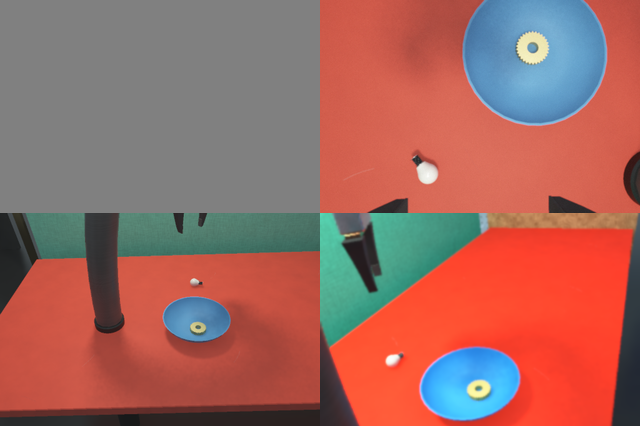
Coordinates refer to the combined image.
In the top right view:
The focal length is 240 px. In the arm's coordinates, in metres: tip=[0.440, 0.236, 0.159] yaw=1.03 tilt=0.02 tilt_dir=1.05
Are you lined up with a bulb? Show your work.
Bulb: at (425, 170)
Going straight down, the gripper lands at: (474, 145)
Offset right in the image: about -0.066 m
Offset up in the image: about -0.030 m
Image right, in the arm's axes = (cos(yaw), sin(yaw)) = (cos(1.03), sin(1.03)) = (0.515, 0.857)
Image up, in the arm's axes = (-sin(yaw), cos(yaw)) = (-0.857, 0.515)
Move = offset right * image right + offset up * image up = -0.066 * (0.515, 0.857) + (-0.030) * (-0.857, 0.515) = (-0.008, -0.072) m
Goal = tip + move = (0.440, 0.236) + (-0.008, -0.072) = (0.432, 0.164) m
Length of the move = sqrt((-0.008)^2 + (-0.072)^2) = 0.072 m
Lined up (within 0.02 m)? 0.072 >= 0.02, so no
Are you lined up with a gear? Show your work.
Gear: at (535, 41)
Going straight down, the gripper lands at: (474, 145)
Offset right in the image: about 0.087 m
Offset up in the image: about 0.149 m
Image right, in the arm's axes = (cos(yaw), sin(yaw)) = (cos(1.03), sin(1.03)) = (0.515, 0.857)
Image up, in the arm's axes = (-sin(yaw), cos(yaw)) = (-0.857, 0.515)
Move = offset right * image right + offset up * image up = 0.087 * (0.515, 0.857) + 0.149 * (-0.857, 0.515) = (-0.083, 0.151) m
Goal = tip + move = (0.440, 0.236) + (-0.083, 0.151) = (0.357, 0.387) m
Length of the move = sqrt((-0.083)^2 + 0.151^2) = 0.172 m
Lined up (within 0.02 m)? 0.172 >= 0.02, so no
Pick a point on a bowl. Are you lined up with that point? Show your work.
Bowl: at (544, 80)
Going straight down, the gripper lands at: (474, 145)
Offset right in the image: about 0.104 m
Offset up in the image: about 0.094 m
Image right, in the arm's axes = (cos(yaw), sin(yaw)) = (cos(1.03), sin(1.03)) = (0.515, 0.857)
Image up, in the arm's axes = (-sin(yaw), cos(yaw)) = (-0.857, 0.515)
Move = offset right * image right + offset up * image up = 0.104 * (0.515, 0.857) + 0.094 * (-0.857, 0.515) = (-0.027, 0.138) m
Goal = tip + move = (0.440, 0.236) + (-0.027, 0.138) = (0.413, 0.374) m
Length of the move = sqrt((-0.027)^2 + 0.138^2) = 0.141 m
Lined up (within 0.02 m)? 0.141 >= 0.02, so no
